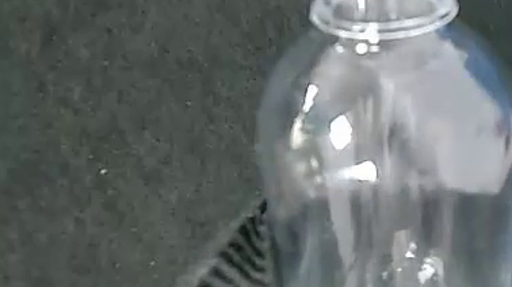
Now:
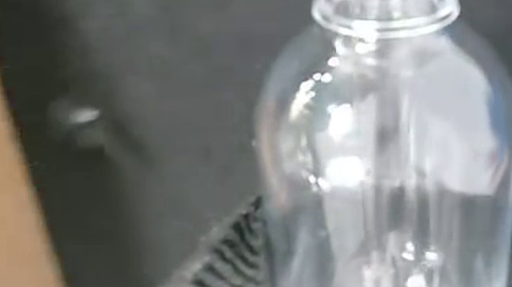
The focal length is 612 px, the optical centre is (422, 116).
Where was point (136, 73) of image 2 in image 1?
out of view
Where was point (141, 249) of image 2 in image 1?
out of view
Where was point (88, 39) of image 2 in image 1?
out of view
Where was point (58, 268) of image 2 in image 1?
out of view
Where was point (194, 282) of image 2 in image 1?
on the gripper
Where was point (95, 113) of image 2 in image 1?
out of view
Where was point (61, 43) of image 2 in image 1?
out of view
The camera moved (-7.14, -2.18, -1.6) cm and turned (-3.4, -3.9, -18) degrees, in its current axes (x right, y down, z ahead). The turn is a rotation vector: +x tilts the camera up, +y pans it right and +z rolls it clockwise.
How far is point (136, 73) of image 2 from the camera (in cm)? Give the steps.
Same point in image 1: out of view, so can't triangulate
Estimated depth ≈ 20.6 cm
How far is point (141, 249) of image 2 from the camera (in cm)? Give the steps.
Same point in image 1: out of view, so can't triangulate
Estimated depth ≈ 20.6 cm
